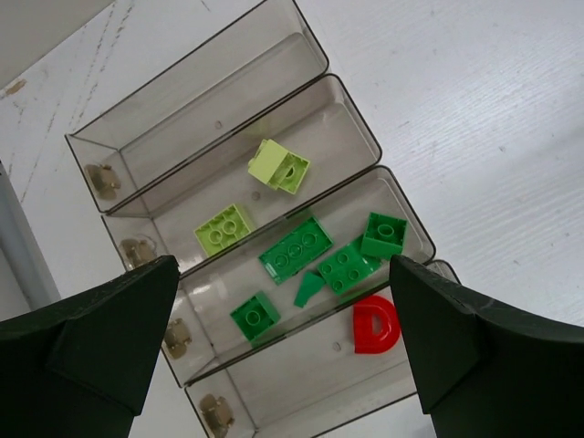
### Because of the small green brick at (384, 237), which side of the frame is the risky lane, left or right?
Right

### From the wrist camera's view, on which side of the gripper, right or left, could another object sit while sharing the small green brick at (384, 237)'s side?
Right

